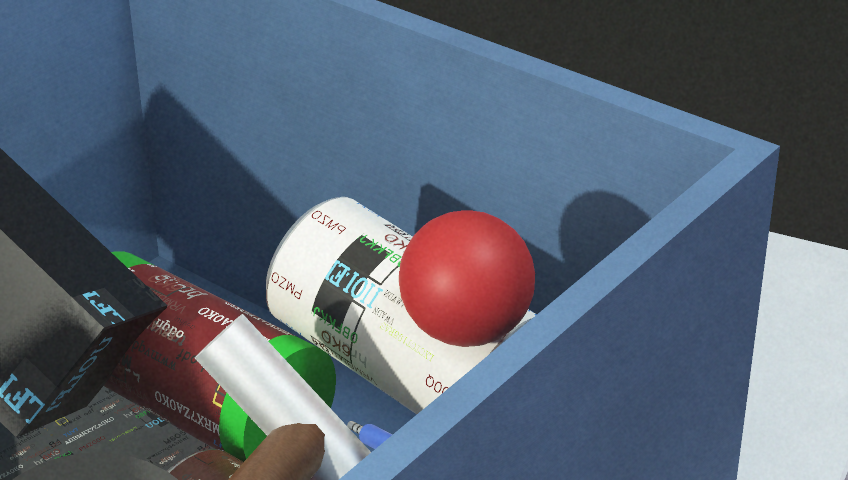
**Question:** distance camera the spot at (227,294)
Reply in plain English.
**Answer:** The spot at (227,294) sits about 1008 millimeters away.

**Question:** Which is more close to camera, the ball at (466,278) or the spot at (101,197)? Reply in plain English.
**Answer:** The ball at (466,278), it seems.

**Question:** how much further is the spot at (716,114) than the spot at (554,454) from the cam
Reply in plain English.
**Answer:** The spot at (716,114) is farther by 1913 millimeters.

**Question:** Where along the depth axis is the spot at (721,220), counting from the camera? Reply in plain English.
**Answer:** Close to 705 millimeters.

